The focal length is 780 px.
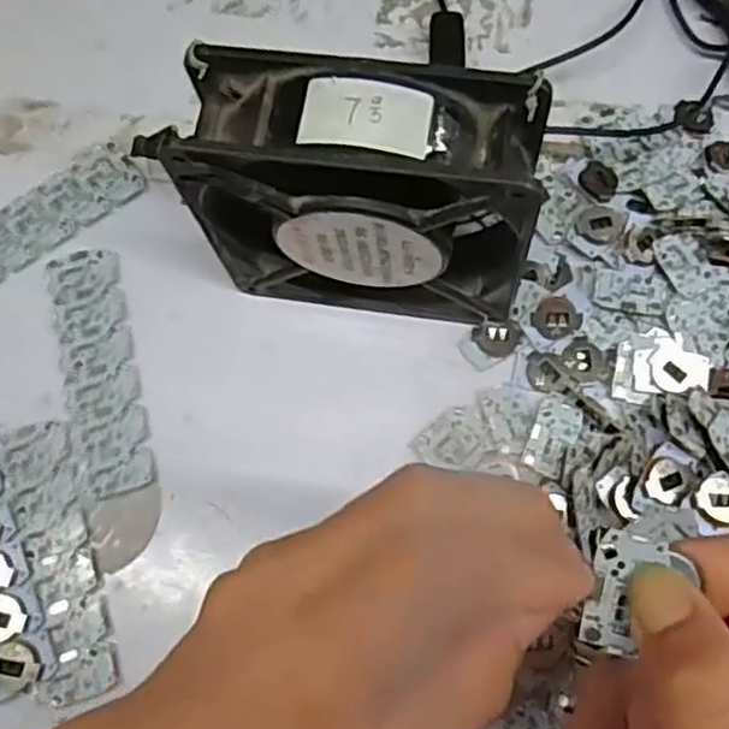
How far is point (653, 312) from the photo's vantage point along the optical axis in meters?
0.327

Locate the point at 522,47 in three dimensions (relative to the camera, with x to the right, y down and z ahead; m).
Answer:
(0.081, -0.161, 0.386)

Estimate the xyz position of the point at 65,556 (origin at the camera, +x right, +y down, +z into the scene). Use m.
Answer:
(-0.117, 0.075, 0.316)

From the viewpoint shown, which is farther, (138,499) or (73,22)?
(73,22)

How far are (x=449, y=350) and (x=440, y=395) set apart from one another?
2.0 cm

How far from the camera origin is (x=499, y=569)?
0.569 feet

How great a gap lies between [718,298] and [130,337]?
254 millimetres

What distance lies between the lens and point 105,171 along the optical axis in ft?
1.196

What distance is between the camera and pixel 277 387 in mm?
339

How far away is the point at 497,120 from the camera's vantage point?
0.808 ft

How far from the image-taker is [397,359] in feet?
1.116

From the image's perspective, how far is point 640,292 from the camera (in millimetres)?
330

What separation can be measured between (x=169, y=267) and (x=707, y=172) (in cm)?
24.9

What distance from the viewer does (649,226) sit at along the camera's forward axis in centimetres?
34.0

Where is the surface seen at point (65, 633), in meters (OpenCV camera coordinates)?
(-0.113, 0.102, 0.306)

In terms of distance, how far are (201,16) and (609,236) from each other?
23.3cm

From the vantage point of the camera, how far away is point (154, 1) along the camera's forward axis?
403mm

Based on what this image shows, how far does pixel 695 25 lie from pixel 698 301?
15.6 cm

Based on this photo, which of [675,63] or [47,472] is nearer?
[47,472]

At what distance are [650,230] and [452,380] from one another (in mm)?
111
